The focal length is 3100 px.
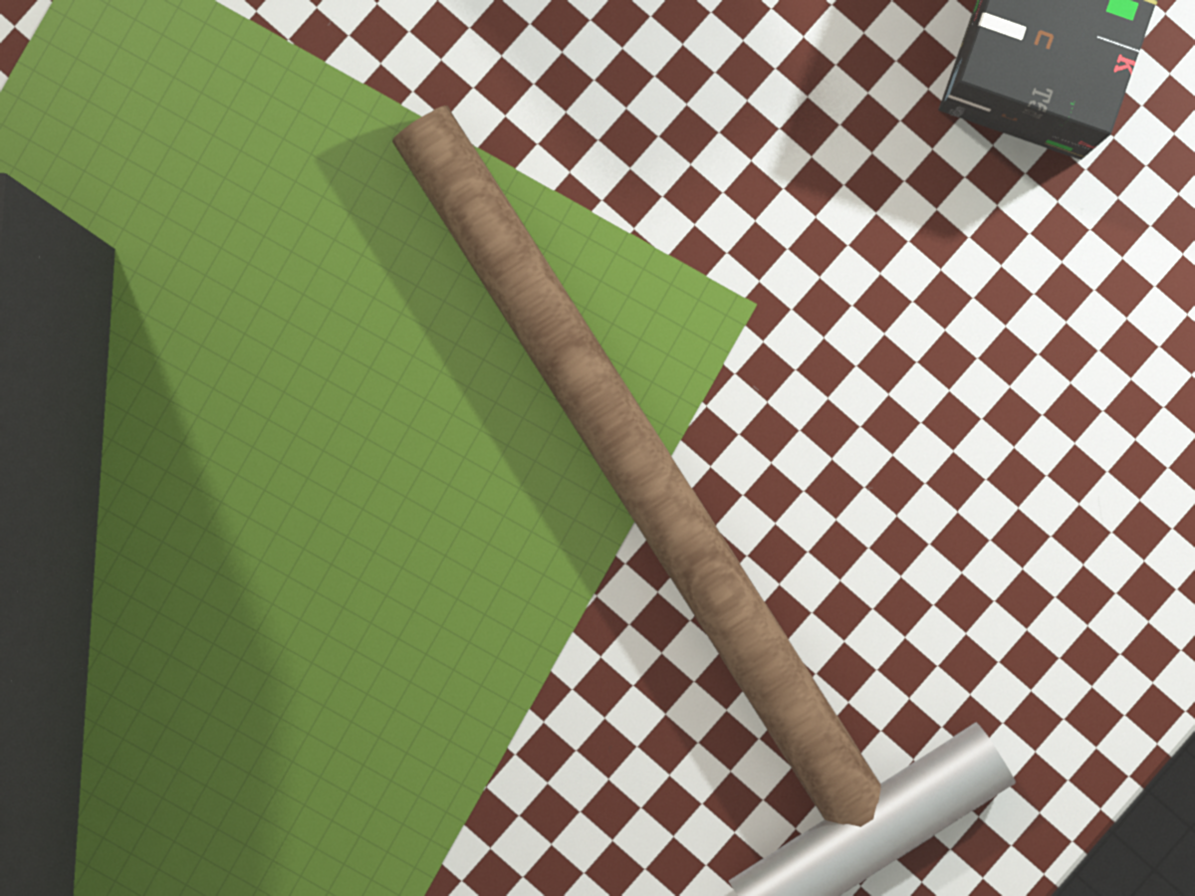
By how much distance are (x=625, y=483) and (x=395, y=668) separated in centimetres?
11.4

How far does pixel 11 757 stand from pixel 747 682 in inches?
11.04

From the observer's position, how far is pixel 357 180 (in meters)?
1.18

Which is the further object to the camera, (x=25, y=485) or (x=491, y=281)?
(x=491, y=281)

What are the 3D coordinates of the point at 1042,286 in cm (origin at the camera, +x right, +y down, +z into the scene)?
(16.9, -6.2, 118.0)

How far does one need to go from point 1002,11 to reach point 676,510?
0.714 ft

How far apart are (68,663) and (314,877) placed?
127 mm

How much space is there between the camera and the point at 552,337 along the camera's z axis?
1.15 m

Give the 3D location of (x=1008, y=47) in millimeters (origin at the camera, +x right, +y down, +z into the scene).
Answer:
(148, -144, 1115)

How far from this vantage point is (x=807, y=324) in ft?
3.87

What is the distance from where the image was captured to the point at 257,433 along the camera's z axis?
3.862 ft

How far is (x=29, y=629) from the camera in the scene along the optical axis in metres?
1.05

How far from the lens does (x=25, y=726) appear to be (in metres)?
1.05

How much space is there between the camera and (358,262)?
118.0 centimetres

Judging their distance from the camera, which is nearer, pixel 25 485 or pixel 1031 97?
pixel 25 485

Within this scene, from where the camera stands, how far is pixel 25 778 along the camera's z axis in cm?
105.4

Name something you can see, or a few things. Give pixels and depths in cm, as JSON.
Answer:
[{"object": "hammer", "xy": [700, 556], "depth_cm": 115.0}]
